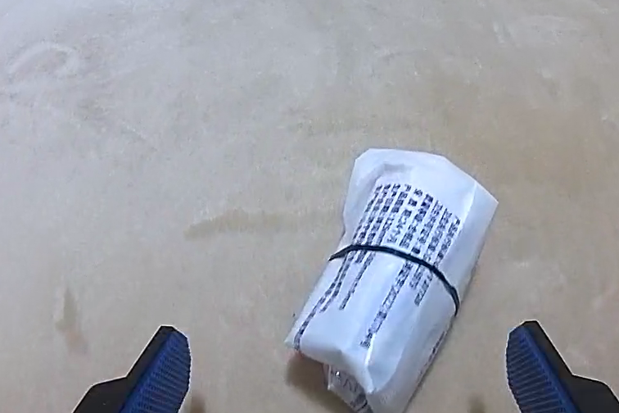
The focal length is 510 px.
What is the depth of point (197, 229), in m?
0.176
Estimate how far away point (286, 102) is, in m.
0.217
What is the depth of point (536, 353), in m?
0.100
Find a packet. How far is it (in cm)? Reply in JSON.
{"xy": [395, 297], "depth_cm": 12.5}
